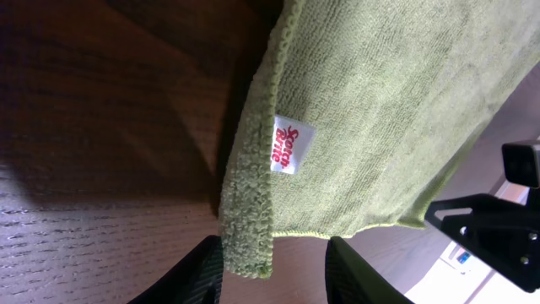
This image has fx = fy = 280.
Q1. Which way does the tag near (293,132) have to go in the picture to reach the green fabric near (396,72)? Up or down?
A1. up

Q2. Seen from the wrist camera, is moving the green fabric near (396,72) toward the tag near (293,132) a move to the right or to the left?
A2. left

